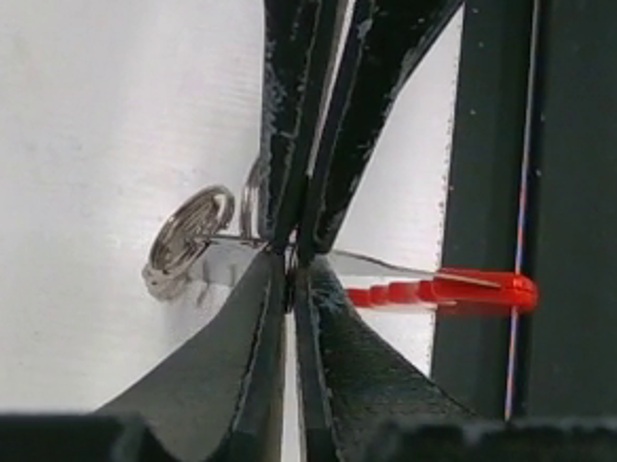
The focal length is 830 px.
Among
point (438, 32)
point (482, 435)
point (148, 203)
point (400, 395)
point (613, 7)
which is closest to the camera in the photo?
point (482, 435)

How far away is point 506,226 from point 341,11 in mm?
257

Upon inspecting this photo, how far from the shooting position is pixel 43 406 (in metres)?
0.32

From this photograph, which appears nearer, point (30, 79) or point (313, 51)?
point (313, 51)

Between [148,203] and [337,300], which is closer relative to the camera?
[337,300]

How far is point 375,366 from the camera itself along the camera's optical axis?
0.309ft

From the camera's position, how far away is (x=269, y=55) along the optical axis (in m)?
0.11

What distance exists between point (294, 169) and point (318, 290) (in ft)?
0.06

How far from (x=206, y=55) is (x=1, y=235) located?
0.11 m

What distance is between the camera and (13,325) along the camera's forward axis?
322mm

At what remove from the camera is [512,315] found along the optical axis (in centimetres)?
34.2

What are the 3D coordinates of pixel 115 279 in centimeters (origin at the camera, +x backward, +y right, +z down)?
(-32.8, -7.6, 1.9)

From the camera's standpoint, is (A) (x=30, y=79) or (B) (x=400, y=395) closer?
(B) (x=400, y=395)

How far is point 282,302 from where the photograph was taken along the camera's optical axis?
0.12m

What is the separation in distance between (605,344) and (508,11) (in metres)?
0.15

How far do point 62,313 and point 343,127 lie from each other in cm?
23.6

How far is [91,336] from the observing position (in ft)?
1.06

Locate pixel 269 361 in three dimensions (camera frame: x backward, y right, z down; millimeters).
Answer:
(-97, -5, 15)

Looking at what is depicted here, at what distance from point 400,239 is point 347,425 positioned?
268mm

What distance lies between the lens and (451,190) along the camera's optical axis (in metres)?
0.35

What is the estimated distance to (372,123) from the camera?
11.4 cm

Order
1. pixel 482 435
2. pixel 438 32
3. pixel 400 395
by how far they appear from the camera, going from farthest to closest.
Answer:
1. pixel 438 32
2. pixel 400 395
3. pixel 482 435

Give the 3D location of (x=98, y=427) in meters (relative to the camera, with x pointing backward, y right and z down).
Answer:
(-0.034, -0.009, 0.008)
